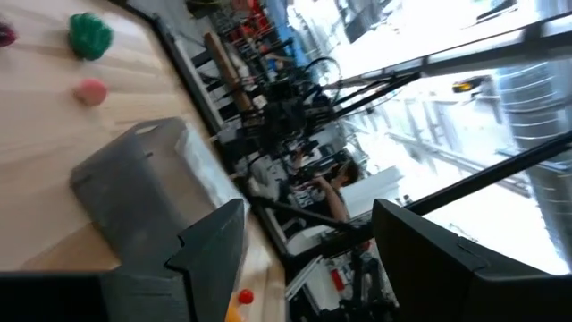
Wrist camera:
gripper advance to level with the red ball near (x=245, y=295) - 279 millimeters.
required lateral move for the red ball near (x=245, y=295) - Left.
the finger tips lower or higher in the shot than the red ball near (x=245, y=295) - Higher.
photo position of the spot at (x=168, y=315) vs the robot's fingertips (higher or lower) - Lower.
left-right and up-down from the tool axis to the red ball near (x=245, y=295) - 82 millimeters left and 314 millimeters down.
